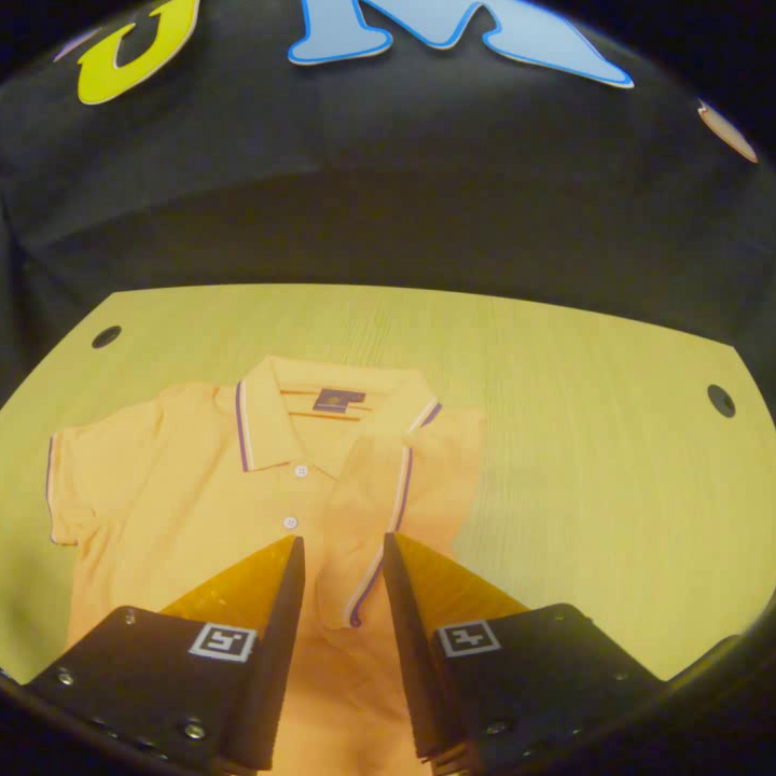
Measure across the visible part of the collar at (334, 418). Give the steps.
Actual size ≈ 15.5 cm
Edge pixels: (236, 412), (421, 425)
Size in the image = √((421 - 236)² + (425 - 412)²) = 185 px
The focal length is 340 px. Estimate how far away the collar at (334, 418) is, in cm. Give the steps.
Depth = focal length · actual size / size in the image = 340 · 15.5 / 185 = 28.5 cm
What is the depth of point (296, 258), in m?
0.486
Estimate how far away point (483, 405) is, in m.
0.289
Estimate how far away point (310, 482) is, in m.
0.239
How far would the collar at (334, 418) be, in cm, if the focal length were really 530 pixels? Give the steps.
Depth = focal length · actual size / size in the image = 530 · 15.5 / 185 = 44.4 cm
